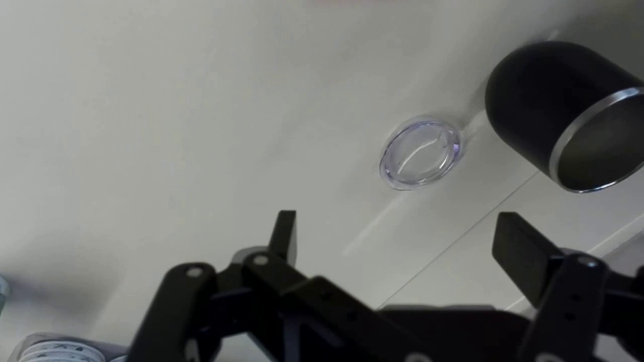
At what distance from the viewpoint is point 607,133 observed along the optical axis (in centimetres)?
25.1

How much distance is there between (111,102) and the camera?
281 mm

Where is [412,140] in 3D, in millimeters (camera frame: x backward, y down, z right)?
(-351, -40, 83)

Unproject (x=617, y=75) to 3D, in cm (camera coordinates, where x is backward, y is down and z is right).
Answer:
(-24.3, -7.0, 19.3)

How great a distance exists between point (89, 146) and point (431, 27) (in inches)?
11.35

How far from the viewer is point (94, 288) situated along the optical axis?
1.333ft

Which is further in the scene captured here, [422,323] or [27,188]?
[27,188]

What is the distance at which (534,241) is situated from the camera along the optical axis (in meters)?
0.13

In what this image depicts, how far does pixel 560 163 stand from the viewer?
0.810 ft

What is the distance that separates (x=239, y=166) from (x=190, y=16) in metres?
0.13

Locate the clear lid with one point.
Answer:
(420, 154)

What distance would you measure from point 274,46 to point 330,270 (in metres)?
0.28

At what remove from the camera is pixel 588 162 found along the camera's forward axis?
0.27m

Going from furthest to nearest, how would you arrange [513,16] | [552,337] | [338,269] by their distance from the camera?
[338,269] → [513,16] → [552,337]

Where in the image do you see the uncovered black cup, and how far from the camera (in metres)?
(558,107), 0.244 metres

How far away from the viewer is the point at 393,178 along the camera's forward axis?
1.237 feet

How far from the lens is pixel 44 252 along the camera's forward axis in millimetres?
362

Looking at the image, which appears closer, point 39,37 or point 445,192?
point 39,37

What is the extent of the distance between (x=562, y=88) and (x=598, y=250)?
39.1 cm
